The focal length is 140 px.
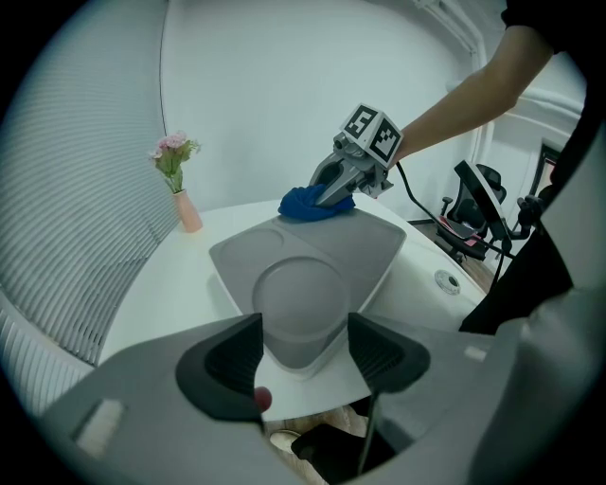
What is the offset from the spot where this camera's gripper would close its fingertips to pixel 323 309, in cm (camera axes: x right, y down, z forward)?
(0.8, 0.5, 0.8)

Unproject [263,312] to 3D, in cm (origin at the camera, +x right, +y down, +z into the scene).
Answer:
(-3.6, 6.0, 11.5)

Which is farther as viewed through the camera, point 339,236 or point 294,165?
point 294,165

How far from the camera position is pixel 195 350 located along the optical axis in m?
0.042

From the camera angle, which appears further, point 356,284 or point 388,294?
point 388,294

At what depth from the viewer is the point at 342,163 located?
0.741 feet

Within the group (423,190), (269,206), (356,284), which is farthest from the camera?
(423,190)

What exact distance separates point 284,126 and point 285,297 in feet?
3.671

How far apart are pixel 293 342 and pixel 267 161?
1.114m

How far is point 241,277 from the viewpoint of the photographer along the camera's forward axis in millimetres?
144

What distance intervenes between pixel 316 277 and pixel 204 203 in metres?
1.187

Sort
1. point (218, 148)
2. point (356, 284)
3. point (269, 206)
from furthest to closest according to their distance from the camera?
point (218, 148)
point (269, 206)
point (356, 284)

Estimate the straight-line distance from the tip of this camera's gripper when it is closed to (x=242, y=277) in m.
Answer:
0.084

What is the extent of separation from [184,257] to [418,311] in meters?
0.501

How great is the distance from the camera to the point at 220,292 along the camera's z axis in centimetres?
22.2

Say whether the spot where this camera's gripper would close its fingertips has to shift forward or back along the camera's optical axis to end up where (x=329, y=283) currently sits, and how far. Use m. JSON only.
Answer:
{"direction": "forward", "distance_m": 0.030}

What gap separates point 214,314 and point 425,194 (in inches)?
88.91

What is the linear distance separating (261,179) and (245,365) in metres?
1.130

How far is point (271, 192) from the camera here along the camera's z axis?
1.085 metres

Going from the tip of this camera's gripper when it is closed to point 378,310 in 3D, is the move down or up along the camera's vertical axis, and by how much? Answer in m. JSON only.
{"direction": "down", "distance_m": 0.052}

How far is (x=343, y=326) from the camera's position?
0.368 feet

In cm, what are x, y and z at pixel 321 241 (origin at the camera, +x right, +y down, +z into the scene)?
(2.3, -0.3, 19.5)

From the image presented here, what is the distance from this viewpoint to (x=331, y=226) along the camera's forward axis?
22.4 cm

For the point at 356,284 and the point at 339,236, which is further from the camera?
the point at 339,236

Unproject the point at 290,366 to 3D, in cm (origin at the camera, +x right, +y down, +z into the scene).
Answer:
(-1.0, 8.8, 8.3)

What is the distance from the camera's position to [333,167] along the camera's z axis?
0.248 meters

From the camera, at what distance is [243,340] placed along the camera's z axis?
6.7cm
